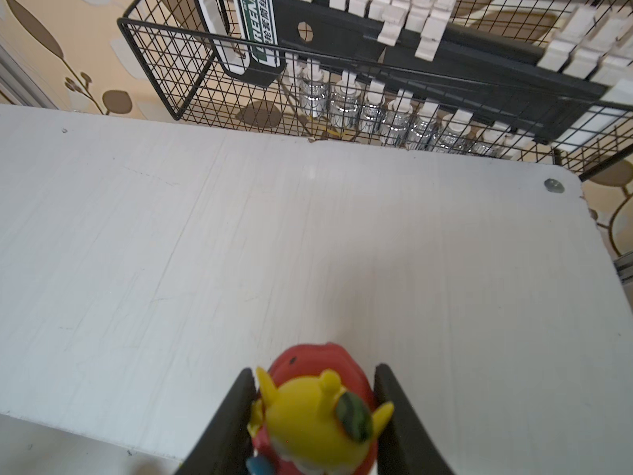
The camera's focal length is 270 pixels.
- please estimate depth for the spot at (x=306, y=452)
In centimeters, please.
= 6.4
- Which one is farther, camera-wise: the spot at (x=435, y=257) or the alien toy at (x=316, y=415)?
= spot at (x=435, y=257)
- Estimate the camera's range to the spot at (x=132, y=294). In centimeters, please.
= 15.9
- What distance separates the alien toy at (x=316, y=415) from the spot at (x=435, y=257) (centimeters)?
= 12.5
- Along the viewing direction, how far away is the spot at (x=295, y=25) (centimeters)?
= 20.1
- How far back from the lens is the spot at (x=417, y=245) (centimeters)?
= 16.8
